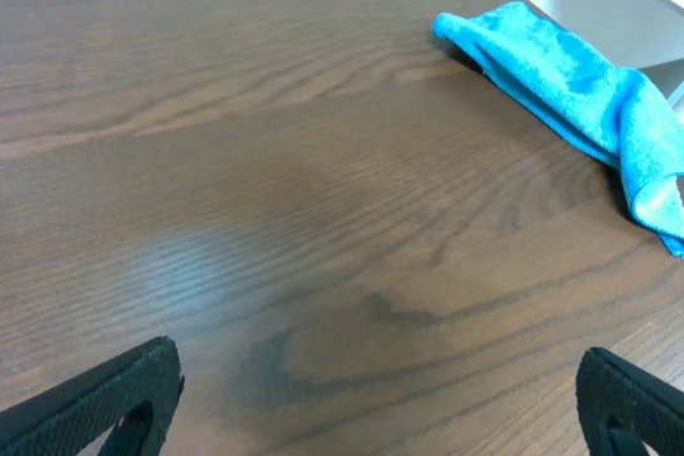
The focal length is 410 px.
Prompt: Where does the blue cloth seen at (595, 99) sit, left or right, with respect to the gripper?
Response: right

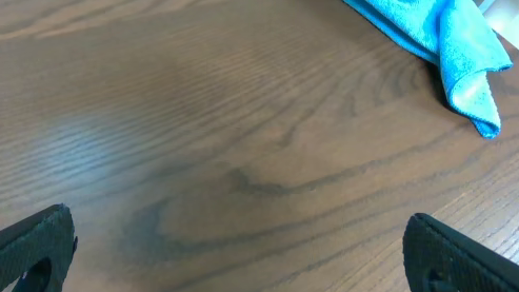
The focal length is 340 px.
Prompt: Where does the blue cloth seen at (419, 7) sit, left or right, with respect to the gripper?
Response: right

